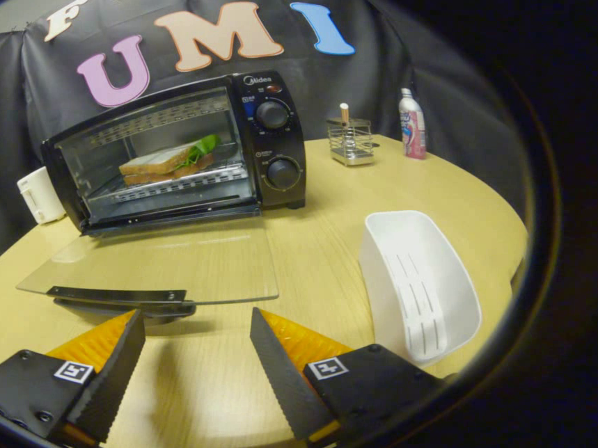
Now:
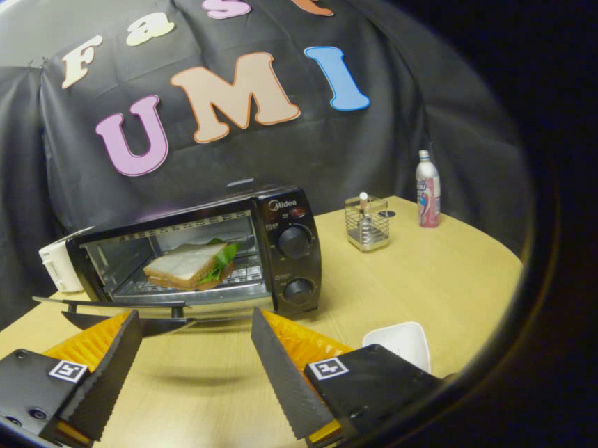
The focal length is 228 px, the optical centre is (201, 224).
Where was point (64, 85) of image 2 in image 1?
[47, 38]
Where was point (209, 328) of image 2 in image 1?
[186, 227]
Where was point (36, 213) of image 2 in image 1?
[15, 153]
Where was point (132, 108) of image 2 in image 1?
[115, 47]
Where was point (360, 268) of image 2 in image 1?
[346, 179]
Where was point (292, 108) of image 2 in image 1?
[275, 45]
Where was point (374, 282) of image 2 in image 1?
[362, 190]
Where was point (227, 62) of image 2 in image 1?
[212, 7]
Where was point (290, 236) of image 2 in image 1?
[268, 106]
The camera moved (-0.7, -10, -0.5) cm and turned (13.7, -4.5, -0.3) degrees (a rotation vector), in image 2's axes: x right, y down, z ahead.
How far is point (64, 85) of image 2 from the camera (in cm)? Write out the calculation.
Same point in image 1: (47, 38)
Lens distortion: too large to triangulate
Depth ~ 75.2 cm
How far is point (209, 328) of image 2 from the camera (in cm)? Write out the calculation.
Same point in image 1: (186, 227)
Lens distortion: too large to triangulate
Depth ~ 31.2 cm
